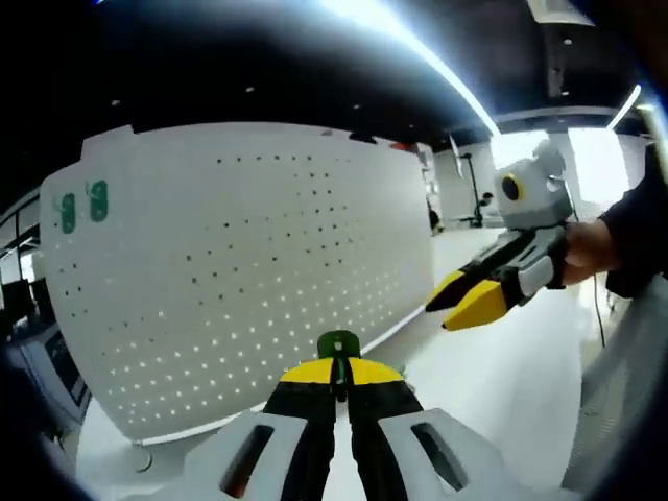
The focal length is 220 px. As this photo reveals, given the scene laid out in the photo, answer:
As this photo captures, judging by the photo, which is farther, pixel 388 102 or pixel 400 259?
pixel 388 102

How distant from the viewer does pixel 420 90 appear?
2.494 meters

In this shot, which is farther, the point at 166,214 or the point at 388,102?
the point at 388,102

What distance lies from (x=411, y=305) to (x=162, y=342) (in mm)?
465

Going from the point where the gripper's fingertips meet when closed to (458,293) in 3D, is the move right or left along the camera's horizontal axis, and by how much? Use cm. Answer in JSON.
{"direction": "right", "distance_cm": 11.0}

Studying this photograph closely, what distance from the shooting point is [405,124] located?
11.717 ft

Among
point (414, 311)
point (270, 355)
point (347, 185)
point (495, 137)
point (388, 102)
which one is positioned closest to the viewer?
point (270, 355)

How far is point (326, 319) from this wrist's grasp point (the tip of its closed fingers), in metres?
0.202

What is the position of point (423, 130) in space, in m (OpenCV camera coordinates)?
(1.801, -2.606, 3.916)

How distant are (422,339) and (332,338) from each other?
0.323m

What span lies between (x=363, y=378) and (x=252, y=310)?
0.205 m

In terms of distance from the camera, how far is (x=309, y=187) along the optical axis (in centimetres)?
29.5

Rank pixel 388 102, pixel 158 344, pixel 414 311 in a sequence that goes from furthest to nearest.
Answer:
1. pixel 388 102
2. pixel 414 311
3. pixel 158 344

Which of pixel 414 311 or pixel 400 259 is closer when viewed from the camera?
pixel 400 259

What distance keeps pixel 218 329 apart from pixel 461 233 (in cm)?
173.8

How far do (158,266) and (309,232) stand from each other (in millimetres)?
199

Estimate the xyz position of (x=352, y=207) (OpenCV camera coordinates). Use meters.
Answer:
(0.023, -0.075, 0.346)

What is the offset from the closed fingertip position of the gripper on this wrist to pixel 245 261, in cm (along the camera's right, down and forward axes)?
(-10.5, -4.2, 12.0)

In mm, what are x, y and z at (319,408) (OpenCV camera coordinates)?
(-6, 52, 61)

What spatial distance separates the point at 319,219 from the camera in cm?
30.8

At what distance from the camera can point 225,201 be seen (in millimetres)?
225

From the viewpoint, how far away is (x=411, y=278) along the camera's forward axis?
46.2 centimetres

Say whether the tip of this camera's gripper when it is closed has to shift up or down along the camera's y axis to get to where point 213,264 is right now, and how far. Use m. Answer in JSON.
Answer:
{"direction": "up", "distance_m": 0.039}

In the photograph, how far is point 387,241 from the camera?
0.404 metres

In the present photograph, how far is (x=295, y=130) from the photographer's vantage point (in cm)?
282.7

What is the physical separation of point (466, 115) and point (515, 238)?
489.1 centimetres

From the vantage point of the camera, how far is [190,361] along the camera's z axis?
19.6 cm
